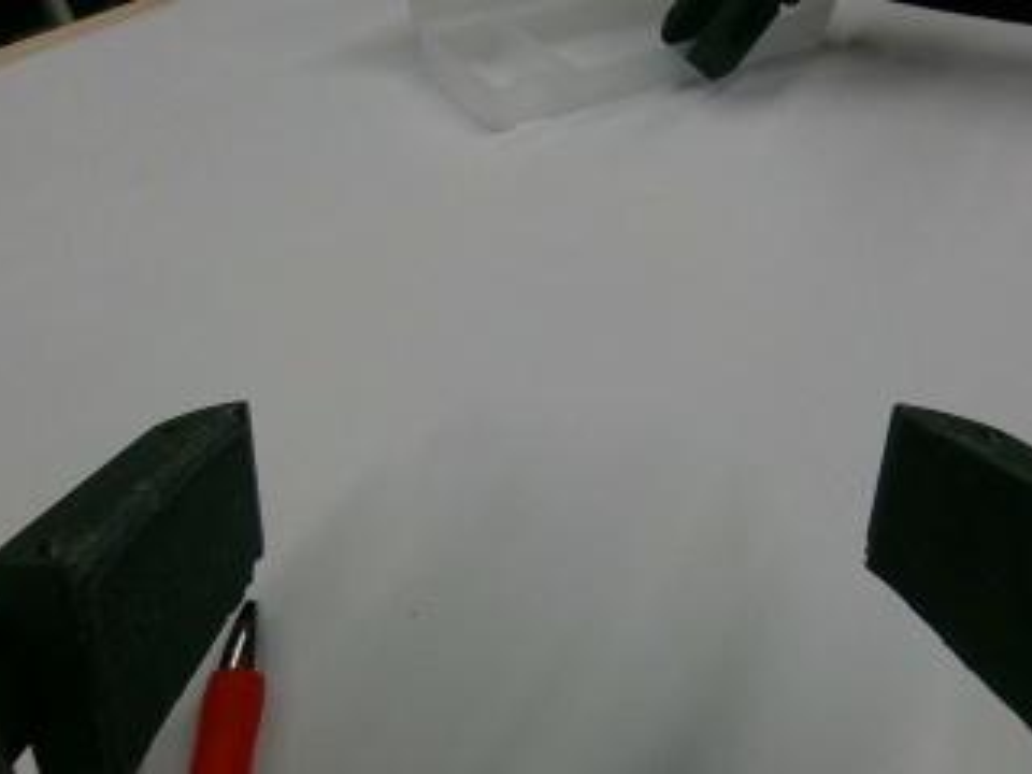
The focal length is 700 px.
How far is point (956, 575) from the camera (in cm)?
8.2
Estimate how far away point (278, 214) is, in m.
0.267
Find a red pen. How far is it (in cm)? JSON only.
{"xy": [233, 694], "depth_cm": 13.8}
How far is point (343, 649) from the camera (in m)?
0.154
